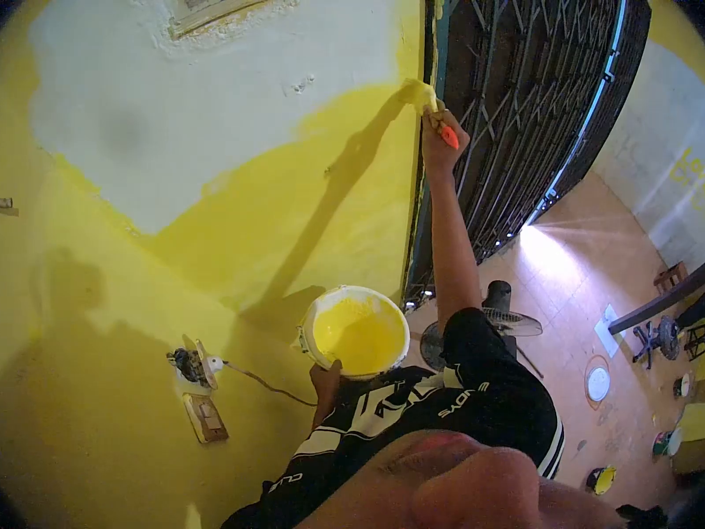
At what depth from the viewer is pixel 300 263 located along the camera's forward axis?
737 millimetres

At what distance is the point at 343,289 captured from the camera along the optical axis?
79.6 cm

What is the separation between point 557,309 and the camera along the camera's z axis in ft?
5.649

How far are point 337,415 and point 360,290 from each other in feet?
1.434

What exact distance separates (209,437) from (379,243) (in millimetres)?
721

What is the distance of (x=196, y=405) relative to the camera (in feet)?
1.025

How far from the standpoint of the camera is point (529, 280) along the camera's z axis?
1.907m

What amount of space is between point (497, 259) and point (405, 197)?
5.723 feet

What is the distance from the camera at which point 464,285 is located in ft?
1.343

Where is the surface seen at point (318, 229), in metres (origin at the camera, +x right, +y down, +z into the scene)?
(-0.084, -0.087, 0.662)

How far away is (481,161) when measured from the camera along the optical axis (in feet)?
2.760

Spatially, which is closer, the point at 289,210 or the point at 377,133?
the point at 377,133

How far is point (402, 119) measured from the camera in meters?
0.494

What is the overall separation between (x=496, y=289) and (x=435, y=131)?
770mm

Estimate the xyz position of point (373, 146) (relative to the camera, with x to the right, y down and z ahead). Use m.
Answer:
(0.043, -0.243, 0.520)

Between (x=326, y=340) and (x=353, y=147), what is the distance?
0.605 meters

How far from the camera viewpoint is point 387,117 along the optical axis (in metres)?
0.475

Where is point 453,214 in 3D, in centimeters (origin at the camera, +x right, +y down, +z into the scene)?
(16.7, -8.2, 41.8)

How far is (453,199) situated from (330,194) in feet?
0.898
